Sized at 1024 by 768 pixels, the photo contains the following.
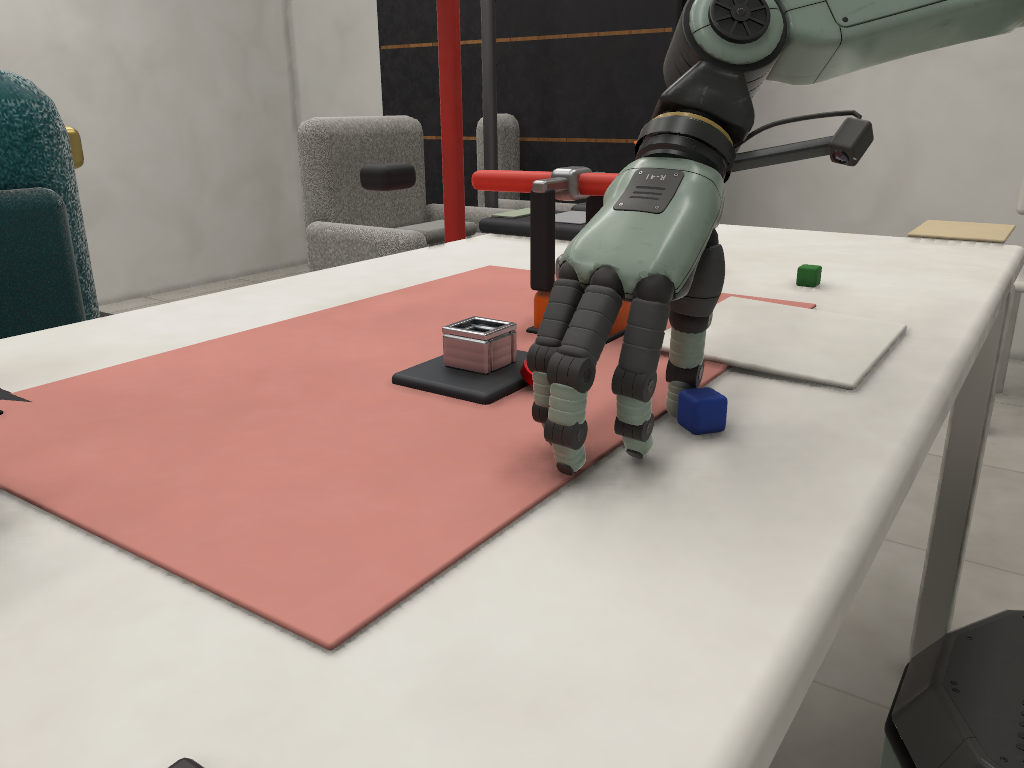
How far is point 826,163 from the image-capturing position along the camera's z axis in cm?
346.4

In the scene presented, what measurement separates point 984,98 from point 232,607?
11.547 feet

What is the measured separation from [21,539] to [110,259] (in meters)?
4.361

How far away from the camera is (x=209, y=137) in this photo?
4664 mm

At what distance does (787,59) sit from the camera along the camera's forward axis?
22.30 inches

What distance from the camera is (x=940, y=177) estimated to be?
3.241 metres

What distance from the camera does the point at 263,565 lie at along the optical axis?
0.393 m

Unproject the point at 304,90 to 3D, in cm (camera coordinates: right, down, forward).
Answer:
(-127.1, -179.8, 504.0)

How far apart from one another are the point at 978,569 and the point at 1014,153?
1998mm

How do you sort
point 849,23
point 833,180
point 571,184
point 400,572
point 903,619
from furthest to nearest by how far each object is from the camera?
point 833,180 → point 903,619 → point 571,184 → point 849,23 → point 400,572

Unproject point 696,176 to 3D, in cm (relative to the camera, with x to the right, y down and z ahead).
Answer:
(11.4, -12.8, 50.8)

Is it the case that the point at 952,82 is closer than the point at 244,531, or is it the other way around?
the point at 244,531

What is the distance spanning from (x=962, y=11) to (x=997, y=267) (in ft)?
2.133

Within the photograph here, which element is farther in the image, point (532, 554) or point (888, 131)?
point (888, 131)

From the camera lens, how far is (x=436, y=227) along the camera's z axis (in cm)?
288.3

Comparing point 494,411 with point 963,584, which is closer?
point 494,411

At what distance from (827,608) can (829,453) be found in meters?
0.172

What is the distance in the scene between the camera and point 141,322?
86.0cm

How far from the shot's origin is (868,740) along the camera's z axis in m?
1.322

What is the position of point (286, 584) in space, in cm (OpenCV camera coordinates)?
(-10.3, 9.2, 37.7)

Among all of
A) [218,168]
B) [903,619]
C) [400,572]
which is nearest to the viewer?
[400,572]

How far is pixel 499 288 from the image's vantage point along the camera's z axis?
98.5 cm

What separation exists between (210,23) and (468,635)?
4.975 m
